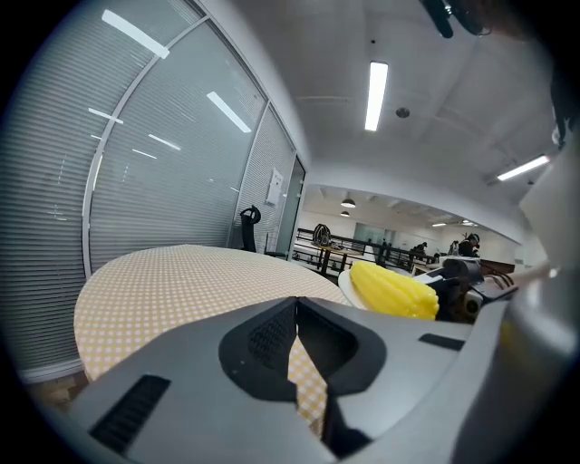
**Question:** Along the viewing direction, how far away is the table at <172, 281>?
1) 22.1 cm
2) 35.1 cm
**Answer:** 2

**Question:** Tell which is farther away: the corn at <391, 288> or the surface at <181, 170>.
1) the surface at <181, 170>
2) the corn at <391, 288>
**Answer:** 1

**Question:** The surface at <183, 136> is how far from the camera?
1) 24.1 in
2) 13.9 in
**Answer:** 1

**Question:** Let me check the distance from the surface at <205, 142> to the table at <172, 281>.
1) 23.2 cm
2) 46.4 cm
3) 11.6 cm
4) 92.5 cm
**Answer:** 4

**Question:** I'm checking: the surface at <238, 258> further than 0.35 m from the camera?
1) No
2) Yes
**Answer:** 2

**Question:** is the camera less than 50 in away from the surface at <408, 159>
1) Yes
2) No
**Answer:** 2

